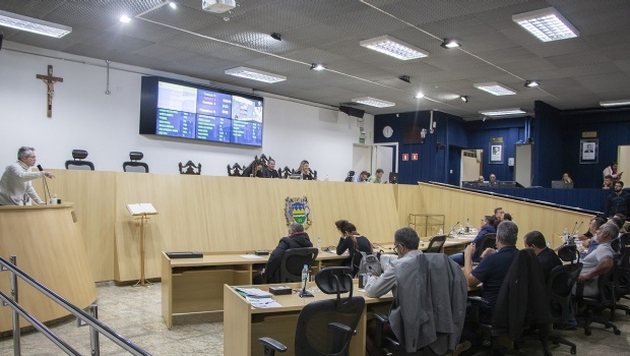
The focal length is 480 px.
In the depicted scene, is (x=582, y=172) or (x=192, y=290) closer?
(x=192, y=290)

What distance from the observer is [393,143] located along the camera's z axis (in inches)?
642

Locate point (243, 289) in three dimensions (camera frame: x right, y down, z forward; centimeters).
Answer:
(-63, 97, 422)

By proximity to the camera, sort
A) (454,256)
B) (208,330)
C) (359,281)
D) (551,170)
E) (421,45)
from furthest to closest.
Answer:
(551,170) → (421,45) → (454,256) → (208,330) → (359,281)

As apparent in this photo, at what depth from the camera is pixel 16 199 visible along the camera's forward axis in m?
6.01

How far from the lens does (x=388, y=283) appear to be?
3779 millimetres

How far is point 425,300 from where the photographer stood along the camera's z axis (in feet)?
11.6

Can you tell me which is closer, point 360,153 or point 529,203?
point 529,203

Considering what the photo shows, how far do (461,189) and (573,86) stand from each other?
349 centimetres

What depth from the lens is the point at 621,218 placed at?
361 inches

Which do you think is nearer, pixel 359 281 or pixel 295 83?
pixel 359 281

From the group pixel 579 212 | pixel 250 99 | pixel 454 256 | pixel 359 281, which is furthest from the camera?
pixel 250 99

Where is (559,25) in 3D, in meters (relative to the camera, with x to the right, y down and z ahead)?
(3.53, -2.19, 6.96)

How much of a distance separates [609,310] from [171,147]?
354 inches

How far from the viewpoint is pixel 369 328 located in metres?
4.13

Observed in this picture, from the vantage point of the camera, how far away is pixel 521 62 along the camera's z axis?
29.9 ft

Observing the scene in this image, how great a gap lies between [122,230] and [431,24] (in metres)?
5.68

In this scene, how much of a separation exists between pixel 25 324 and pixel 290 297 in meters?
2.99

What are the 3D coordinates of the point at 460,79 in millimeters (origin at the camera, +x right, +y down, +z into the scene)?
(3245, -2182, 10742)

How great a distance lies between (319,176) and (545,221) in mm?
6429

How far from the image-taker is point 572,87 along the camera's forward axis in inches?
450

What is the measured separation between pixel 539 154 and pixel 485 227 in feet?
23.8

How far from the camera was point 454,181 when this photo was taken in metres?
16.7
